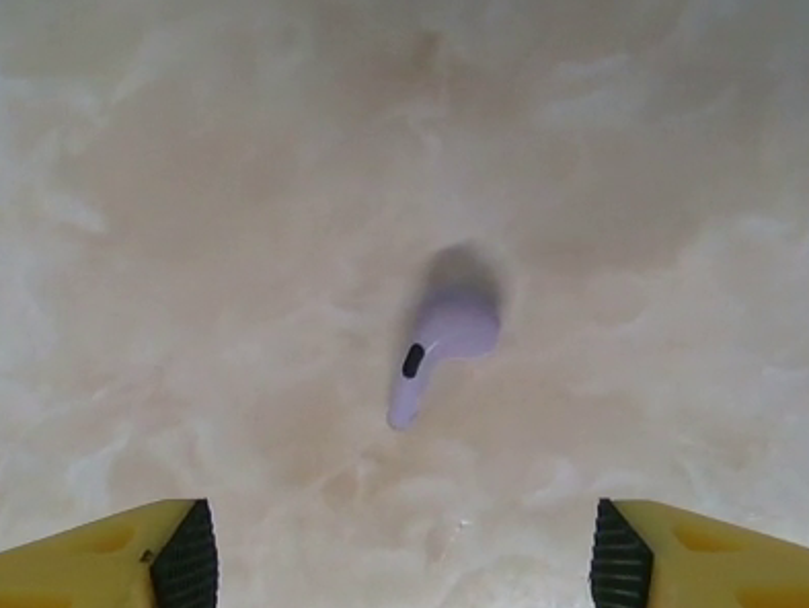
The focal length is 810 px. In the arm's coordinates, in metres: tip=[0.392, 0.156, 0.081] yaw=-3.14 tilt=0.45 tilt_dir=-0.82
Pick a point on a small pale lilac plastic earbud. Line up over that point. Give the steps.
Small pale lilac plastic earbud: pixel (442, 337)
Where the gripper would land: (513, 369)
Offset right in the picture ≈ -0.013 m
Offset up in the picture ≈ 0.006 m
Picture right, in the arm's axes = (cos(yaw), sin(yaw)) = (cos(-3.14), sin(-3.14)) = (-1.000, -0.002)
Picture up, in the arm's axes = (-sin(yaw), cos(yaw)) = (0.002, -1.000)
Move = offset right × picture right + offset up × picture up = -0.013 × (-1.000, -0.002) + 0.006 × (0.002, -1.000) = (0.013, -0.006) m
Goal = tip + move = (0.392, 0.156) + (0.013, -0.006) = (0.405, 0.150) m
Length of the move = √(0.013² + (-0.006)²) = 0.014 m
Lined up before moving (within 0.02 m)? 0.014 < 0.02, so yes
